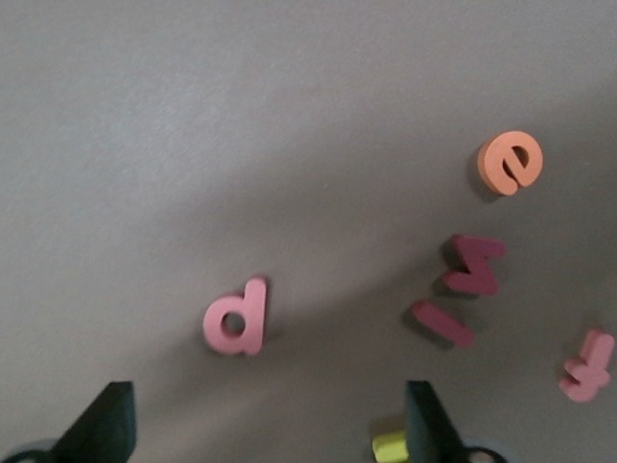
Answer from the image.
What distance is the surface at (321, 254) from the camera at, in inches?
about 8.3 inches
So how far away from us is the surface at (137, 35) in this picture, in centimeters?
about 19.2 centimeters
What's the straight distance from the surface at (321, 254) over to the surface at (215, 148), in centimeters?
about 6.4 centimeters
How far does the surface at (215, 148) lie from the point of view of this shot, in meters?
about 0.201 meters
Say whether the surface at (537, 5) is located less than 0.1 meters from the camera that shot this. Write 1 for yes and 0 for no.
0
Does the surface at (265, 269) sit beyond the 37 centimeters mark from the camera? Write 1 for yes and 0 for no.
0
